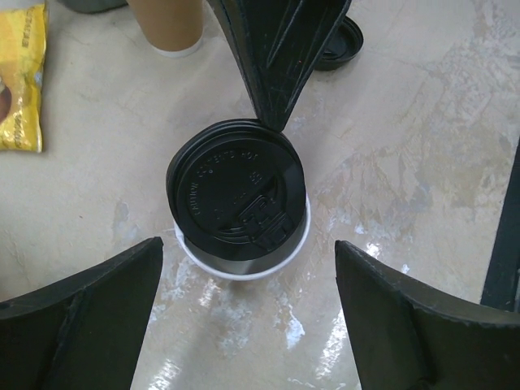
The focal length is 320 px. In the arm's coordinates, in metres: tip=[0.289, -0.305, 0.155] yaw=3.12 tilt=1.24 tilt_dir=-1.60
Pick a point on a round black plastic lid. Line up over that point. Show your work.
Round black plastic lid: pixel (236, 183)
Going straight down, the gripper lands at: (250, 288)
Error right in the picture ≈ -0.008 m
Error up in the picture ≈ 0.047 m
Picture right, in the arm's axes = (cos(yaw), sin(yaw)) = (cos(3.12), sin(3.12)) = (-1.000, 0.022)
Picture up, in the arm's axes = (-sin(yaw), cos(yaw)) = (-0.022, -1.000)
Move = error right · picture right + error up · picture up = -0.008 · (-1.000, 0.022) + 0.047 · (-0.022, -1.000) = (0.007, -0.047) m
New position = tip + move = (0.289, -0.305) + (0.007, -0.047) = (0.296, -0.352) m
Length of the move = √(0.007² + (-0.047)²) = 0.048 m
Lined up already (within 0.02 m)? 0.048 ≥ 0.02, so no
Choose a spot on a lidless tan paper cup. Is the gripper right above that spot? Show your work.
Lidless tan paper cup: pixel (172, 24)
Going straight down, the gripper lands at: (250, 288)
Error right in the picture ≈ -0.081 m
Error up in the picture ≈ 0.251 m
Picture right, in the arm's axes = (cos(yaw), sin(yaw)) = (cos(3.12), sin(3.12)) = (-1.000, 0.022)
Picture up, in the arm's axes = (-sin(yaw), cos(yaw)) = (-0.022, -1.000)
Move = error right · picture right + error up · picture up = -0.081 · (-1.000, 0.022) + 0.251 · (-0.022, -1.000) = (0.075, -0.253) m
New position = tip + move = (0.289, -0.305) + (0.075, -0.253) = (0.364, -0.558) m
Length of the move = √(0.075² + (-0.253)²) = 0.264 m
Lined up (within 0.02 m)? 0.264 ≥ 0.02, so no
